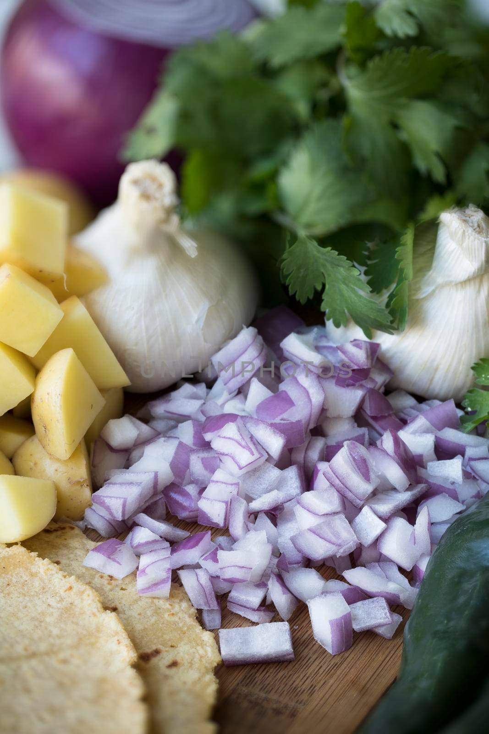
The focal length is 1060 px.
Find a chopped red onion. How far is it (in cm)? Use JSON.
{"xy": [256, 644], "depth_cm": 21.7}
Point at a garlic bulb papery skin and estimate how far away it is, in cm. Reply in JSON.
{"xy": [163, 282], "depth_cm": 26.0}
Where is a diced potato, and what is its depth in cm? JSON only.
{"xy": [64, 404], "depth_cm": 23.0}
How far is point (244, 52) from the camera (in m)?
0.282
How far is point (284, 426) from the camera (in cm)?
24.1
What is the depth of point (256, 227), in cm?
28.7
